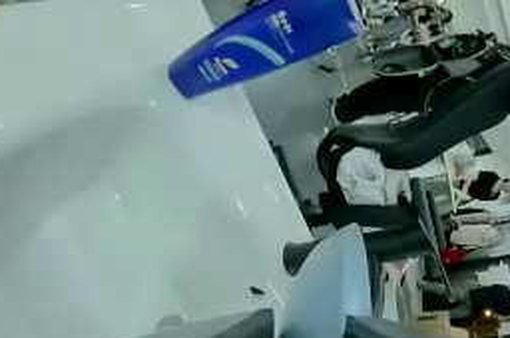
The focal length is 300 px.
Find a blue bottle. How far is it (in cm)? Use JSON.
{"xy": [311, 16], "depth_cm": 20.4}
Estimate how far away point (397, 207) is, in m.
0.71
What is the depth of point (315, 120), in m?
1.94
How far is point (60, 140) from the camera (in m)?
0.17
